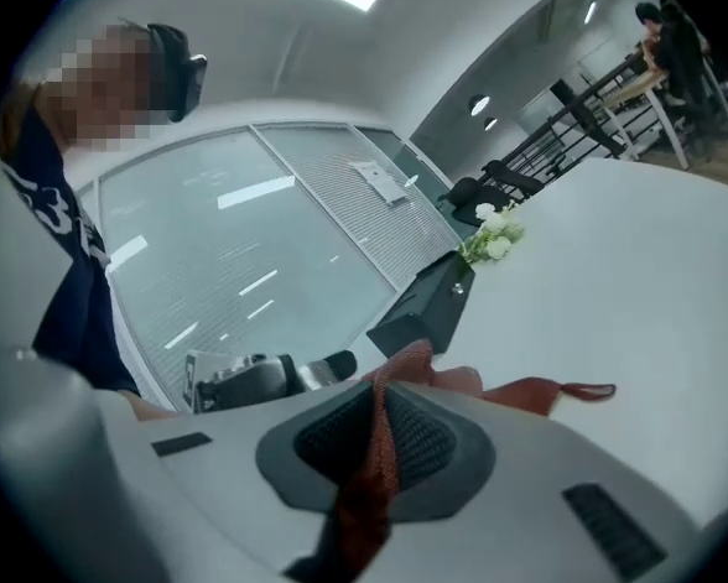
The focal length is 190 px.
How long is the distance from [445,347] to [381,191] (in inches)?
56.84

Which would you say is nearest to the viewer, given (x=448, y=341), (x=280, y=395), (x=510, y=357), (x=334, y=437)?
(x=334, y=437)

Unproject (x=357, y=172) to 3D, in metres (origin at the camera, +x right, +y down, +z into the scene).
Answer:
(-0.068, -0.968, 1.380)

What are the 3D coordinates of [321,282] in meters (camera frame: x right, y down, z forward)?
(-0.206, -0.042, 0.896)

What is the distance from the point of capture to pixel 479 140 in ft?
9.639

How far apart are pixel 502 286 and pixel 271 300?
0.800m

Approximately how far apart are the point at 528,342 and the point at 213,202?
1.245 meters

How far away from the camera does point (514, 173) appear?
1414mm

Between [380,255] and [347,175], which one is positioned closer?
[380,255]

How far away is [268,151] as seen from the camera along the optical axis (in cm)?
104.9

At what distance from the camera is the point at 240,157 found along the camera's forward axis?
3.085ft

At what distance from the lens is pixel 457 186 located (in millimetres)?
1066

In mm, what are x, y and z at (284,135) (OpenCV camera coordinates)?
(-663, -1244, 1198)

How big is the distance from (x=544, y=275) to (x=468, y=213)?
36.44 inches

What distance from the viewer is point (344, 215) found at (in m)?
1.123

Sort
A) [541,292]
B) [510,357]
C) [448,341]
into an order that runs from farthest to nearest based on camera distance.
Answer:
1. [448,341]
2. [541,292]
3. [510,357]

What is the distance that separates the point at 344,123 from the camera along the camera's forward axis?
65.74 inches

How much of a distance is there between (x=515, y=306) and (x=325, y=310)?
757 mm

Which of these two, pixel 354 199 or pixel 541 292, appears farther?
pixel 354 199

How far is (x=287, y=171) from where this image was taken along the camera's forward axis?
1054 mm

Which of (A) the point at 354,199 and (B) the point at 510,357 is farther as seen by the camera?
(A) the point at 354,199

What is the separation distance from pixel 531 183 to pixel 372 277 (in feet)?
6.250

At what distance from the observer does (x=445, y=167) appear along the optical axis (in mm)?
3285
